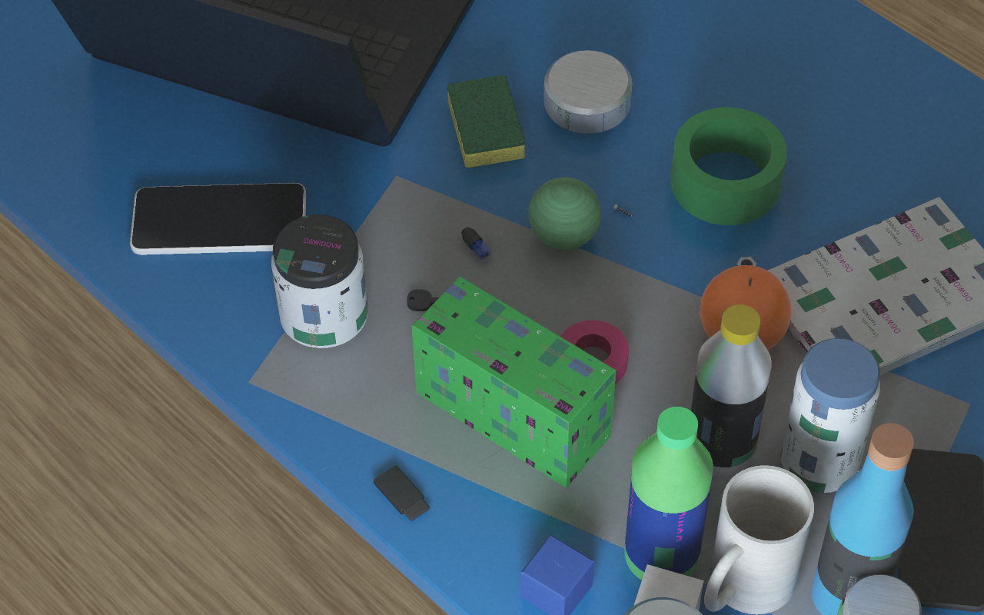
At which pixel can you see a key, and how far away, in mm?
(420, 300), 1772 mm

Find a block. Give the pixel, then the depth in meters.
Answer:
(556, 577), 1.559 meters

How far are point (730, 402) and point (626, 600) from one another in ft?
0.599

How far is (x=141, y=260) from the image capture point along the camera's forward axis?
180.7cm

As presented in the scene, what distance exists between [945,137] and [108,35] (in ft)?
2.669

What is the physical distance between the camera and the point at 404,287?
178.6cm

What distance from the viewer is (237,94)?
1.905 m

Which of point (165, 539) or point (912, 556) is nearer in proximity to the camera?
point (912, 556)

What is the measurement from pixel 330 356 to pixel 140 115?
1.153 feet

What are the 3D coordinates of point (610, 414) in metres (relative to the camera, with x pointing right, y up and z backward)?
(0.100, -0.091, -1.656)

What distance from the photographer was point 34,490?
2760 millimetres

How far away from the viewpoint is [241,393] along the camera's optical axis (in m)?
1.718

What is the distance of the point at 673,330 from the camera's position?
1.754 m

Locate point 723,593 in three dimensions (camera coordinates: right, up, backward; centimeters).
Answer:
(18.4, -22.8, -156.2)

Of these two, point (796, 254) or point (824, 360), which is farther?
point (796, 254)

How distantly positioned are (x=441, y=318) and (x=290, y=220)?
0.826 ft

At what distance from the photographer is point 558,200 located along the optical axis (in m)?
1.762

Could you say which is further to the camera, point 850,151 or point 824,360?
point 850,151

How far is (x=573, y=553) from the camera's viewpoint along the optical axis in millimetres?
1571
